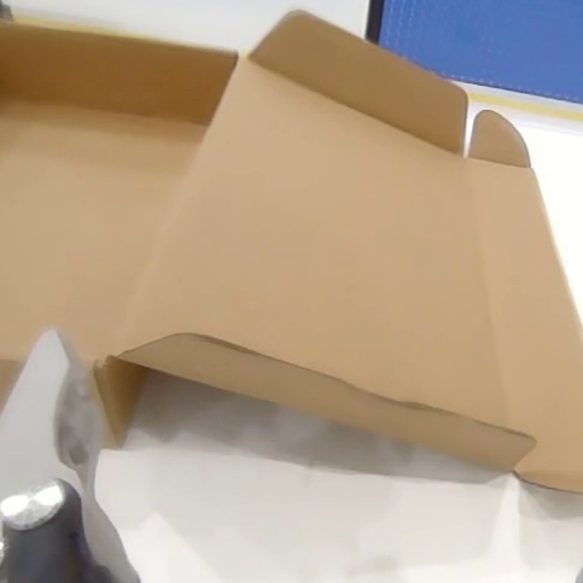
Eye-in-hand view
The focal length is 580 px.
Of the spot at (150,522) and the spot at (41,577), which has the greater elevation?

The spot at (41,577).

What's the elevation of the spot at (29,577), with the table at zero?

19.2 centimeters.

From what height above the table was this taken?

27.3 centimeters.

